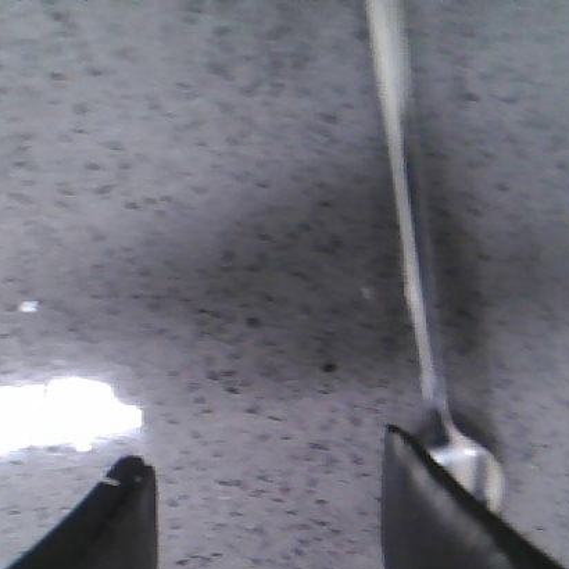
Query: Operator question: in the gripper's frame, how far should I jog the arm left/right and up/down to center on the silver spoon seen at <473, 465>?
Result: 2.5in right / 1.9in down
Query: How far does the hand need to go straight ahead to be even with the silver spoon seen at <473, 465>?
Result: 3.4in
